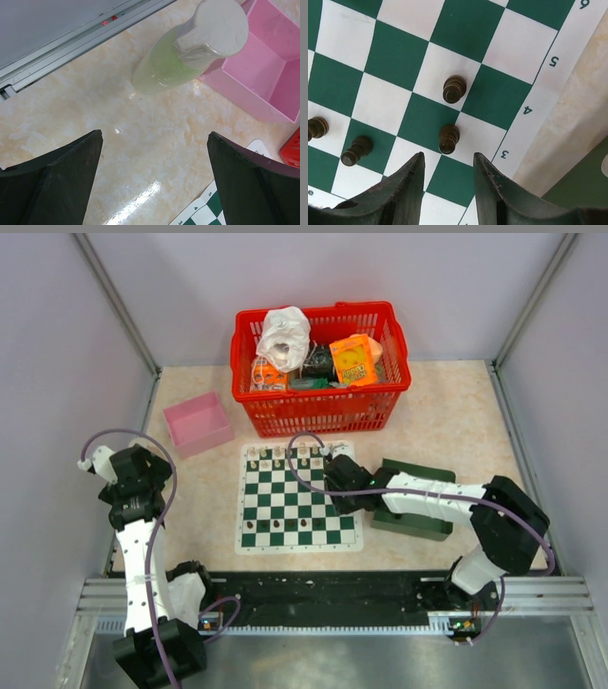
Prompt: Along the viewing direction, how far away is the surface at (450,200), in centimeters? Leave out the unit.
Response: 19.4

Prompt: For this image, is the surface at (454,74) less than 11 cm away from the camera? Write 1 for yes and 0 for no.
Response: 0

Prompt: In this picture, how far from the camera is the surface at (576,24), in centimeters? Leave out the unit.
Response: 15.3

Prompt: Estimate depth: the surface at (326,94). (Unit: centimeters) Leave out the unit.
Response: 17.6

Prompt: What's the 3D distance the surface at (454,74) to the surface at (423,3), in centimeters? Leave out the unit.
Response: 4.9

